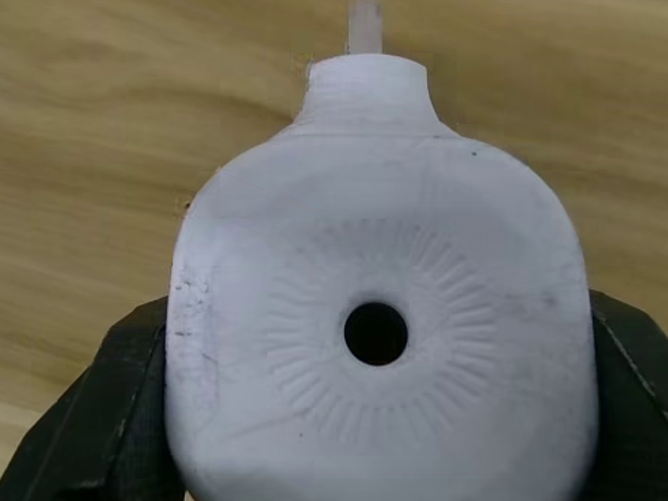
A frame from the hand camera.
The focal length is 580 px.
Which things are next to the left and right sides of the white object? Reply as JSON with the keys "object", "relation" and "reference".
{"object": "black gripper fingers", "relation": "next to", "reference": "white object"}
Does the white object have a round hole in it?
Yes, the white object has a round hole in it.
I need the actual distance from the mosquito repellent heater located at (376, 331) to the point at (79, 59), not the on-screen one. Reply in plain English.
The 3D distance between the mosquito repellent heater located at (376, 331) and the point at (79, 59) comes to 9.6 centimetres.
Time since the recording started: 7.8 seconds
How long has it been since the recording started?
It has been 7.8 seconds since the recording started.
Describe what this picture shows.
A scuffed white plastic object with a dark round hole ringed by raised ridges is seen close up between two black gripper fingers, with a wood-grain surface behind it.
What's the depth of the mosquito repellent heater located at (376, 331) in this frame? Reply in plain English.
The camera is separated from the mosquito repellent heater located at (376, 331) by 7.7 centimetres.
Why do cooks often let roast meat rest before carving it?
Resting helps the meat hold on to more of its juices when it is cut.
